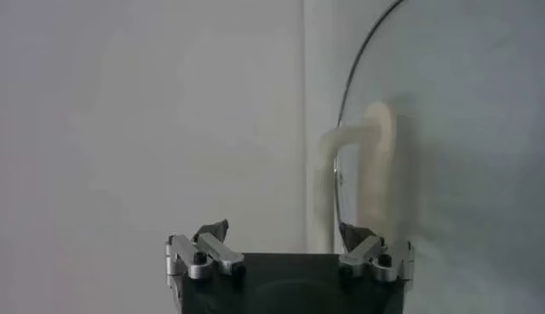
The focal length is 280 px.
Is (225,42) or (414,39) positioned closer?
(414,39)

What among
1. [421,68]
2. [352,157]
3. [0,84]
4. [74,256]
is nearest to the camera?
[421,68]

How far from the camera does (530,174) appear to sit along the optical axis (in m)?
0.115

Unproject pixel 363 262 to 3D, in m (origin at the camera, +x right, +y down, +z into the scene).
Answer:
(0.049, 0.057, 0.152)

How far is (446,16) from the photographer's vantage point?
0.505 ft

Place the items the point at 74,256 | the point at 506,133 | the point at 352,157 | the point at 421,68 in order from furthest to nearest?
the point at 74,256, the point at 352,157, the point at 421,68, the point at 506,133

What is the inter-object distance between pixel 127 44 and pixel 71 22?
9.3 centimetres

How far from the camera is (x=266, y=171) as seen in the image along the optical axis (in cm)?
53.1

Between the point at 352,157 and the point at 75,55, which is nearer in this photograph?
the point at 352,157

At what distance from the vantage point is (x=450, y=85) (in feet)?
0.509

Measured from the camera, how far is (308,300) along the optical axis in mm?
126

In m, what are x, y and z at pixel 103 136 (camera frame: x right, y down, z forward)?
(-0.306, -0.040, 0.498)

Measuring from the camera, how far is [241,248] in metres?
0.554

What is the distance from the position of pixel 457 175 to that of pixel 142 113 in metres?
0.489

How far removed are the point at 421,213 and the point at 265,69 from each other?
387 mm

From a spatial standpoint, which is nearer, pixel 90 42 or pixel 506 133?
pixel 506 133

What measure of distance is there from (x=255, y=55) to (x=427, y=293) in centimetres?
43.4

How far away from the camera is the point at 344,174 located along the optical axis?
0.318 metres

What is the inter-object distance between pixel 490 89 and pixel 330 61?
0.247 meters

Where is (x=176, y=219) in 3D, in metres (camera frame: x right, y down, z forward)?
(-0.186, 0.117, 0.535)

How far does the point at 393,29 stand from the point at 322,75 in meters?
0.190

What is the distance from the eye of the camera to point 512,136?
0.122m

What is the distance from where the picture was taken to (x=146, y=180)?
518mm
